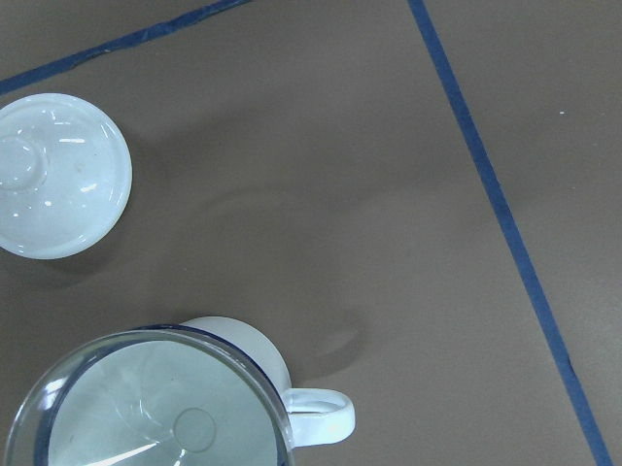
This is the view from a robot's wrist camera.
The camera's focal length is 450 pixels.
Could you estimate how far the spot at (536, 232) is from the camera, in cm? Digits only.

28.9

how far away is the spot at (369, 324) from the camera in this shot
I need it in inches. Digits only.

11.4

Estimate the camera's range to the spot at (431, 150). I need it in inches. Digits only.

11.6

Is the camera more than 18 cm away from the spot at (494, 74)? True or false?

True

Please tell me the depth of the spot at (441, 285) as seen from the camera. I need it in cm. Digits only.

28.9

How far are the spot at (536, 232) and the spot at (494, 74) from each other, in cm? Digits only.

10.8

